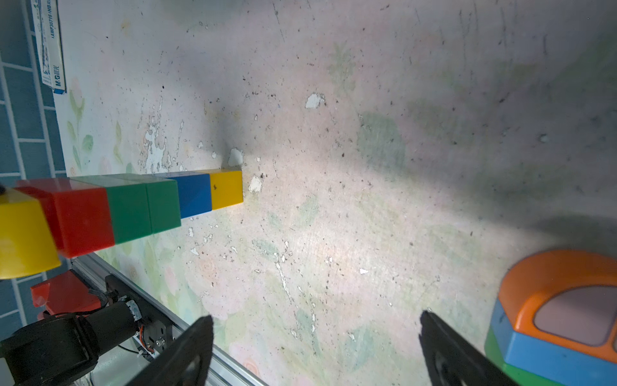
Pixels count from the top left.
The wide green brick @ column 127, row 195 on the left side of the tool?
Yes.
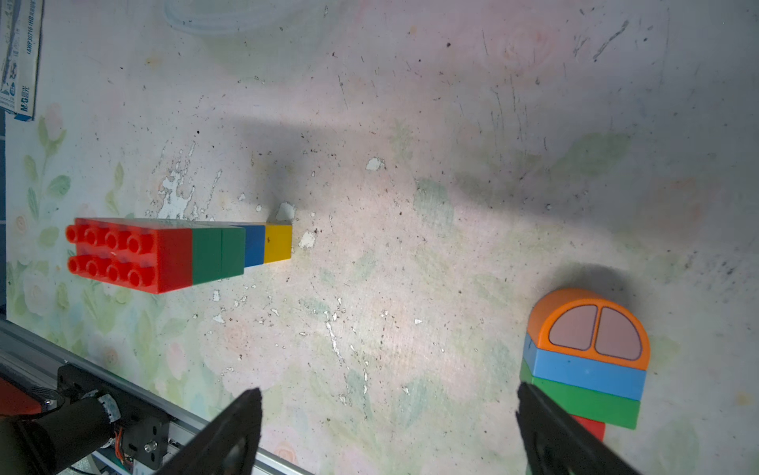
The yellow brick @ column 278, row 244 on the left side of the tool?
Yes.
